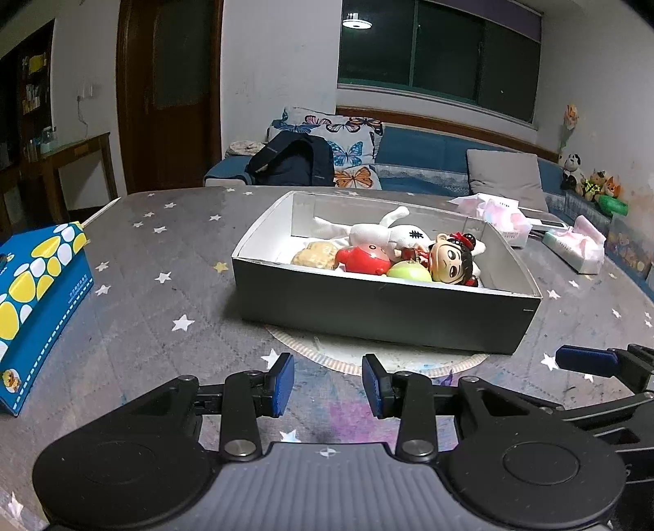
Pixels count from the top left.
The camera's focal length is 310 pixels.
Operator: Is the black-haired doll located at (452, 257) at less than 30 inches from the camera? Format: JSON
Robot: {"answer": true}
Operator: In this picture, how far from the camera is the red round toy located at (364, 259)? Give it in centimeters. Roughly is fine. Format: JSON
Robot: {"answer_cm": 31}
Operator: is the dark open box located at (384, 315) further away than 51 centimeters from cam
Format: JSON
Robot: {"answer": false}
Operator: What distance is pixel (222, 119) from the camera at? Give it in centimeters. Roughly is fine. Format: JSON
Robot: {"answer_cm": 177}
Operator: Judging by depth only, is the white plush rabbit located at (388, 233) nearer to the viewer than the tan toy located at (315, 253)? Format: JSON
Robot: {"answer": false}
